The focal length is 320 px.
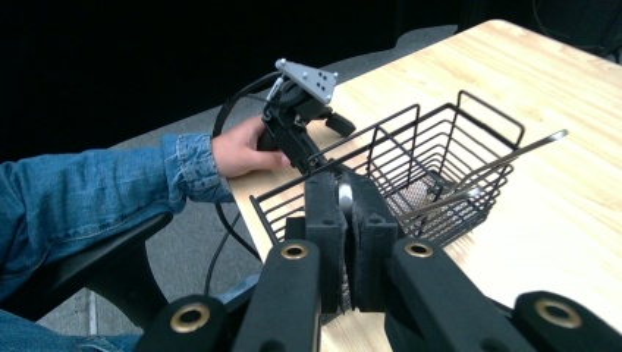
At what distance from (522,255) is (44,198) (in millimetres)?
514

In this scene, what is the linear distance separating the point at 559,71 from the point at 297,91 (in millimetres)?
429

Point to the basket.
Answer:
(448,157)

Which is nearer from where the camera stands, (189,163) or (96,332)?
(189,163)

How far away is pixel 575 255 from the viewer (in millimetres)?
310

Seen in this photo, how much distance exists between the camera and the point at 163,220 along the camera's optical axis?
1.331 ft

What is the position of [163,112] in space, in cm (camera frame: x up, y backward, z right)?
(28.7, -143.5, -66.3)

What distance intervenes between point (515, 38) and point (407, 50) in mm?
1143

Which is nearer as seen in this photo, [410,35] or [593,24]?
[593,24]

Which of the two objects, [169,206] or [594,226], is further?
[169,206]

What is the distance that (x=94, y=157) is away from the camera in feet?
1.27

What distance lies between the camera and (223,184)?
420 millimetres

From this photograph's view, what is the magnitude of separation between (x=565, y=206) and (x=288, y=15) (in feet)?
4.21

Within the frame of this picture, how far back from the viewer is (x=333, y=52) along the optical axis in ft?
5.08

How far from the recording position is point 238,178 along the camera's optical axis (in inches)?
17.19

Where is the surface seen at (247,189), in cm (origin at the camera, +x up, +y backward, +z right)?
(-1.9, -42.4, -8.4)

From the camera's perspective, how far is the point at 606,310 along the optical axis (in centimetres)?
27.7

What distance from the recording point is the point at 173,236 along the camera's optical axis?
1.17 metres

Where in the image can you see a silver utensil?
(345, 195)
